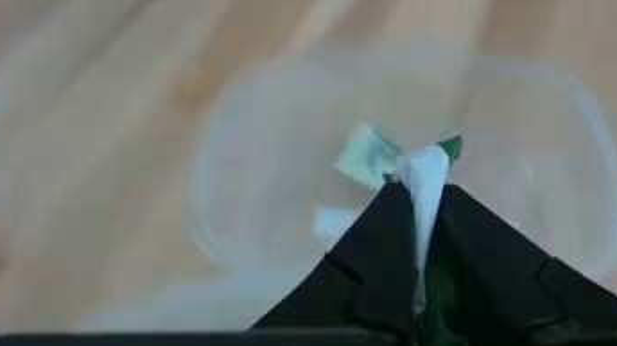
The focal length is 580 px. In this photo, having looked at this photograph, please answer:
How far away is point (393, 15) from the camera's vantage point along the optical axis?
0.312m

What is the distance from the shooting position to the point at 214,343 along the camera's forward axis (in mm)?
37

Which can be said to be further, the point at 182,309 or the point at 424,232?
the point at 182,309

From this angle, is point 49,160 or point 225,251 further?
point 49,160

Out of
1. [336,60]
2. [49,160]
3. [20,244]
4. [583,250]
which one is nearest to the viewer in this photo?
[583,250]

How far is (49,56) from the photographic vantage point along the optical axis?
12.37 inches

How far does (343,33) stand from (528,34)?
0.322 ft

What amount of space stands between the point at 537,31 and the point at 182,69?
186mm

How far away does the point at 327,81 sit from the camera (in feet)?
0.941

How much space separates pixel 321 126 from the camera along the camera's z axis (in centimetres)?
27.1

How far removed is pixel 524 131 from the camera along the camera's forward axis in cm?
25.7

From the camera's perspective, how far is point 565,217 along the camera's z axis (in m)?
0.230

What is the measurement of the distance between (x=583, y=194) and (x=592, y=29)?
10.8cm

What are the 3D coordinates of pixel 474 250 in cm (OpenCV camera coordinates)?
(2.2, 1.0, 7.8)

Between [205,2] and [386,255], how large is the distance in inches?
11.17

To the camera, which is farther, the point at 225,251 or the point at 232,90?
the point at 232,90

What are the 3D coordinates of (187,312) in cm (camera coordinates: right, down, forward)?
(-4.3, 5.0, 22.5)

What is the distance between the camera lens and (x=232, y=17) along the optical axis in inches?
12.64

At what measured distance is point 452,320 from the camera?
88 millimetres

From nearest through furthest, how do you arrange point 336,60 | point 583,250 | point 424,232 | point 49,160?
point 424,232 → point 583,250 → point 49,160 → point 336,60

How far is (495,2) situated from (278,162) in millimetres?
156

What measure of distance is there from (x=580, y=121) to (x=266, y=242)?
0.152 meters

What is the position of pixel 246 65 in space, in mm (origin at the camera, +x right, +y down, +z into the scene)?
(-31, -55, 298)
